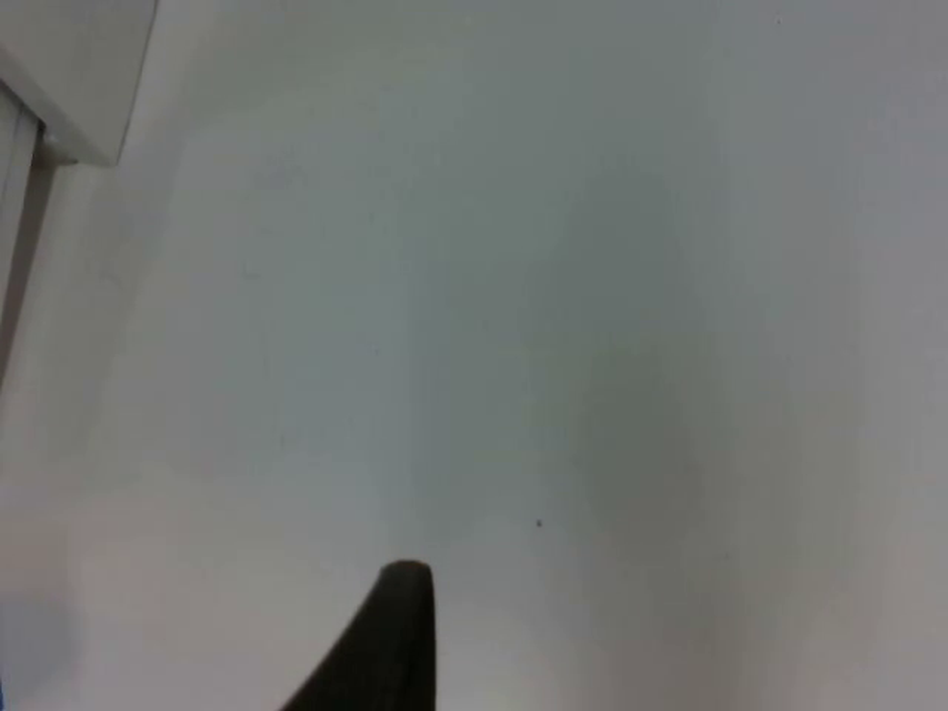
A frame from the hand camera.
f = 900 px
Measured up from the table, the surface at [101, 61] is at 0.03 m.
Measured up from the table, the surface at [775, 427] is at 0.00 m.
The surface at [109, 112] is 0.02 m above the table.
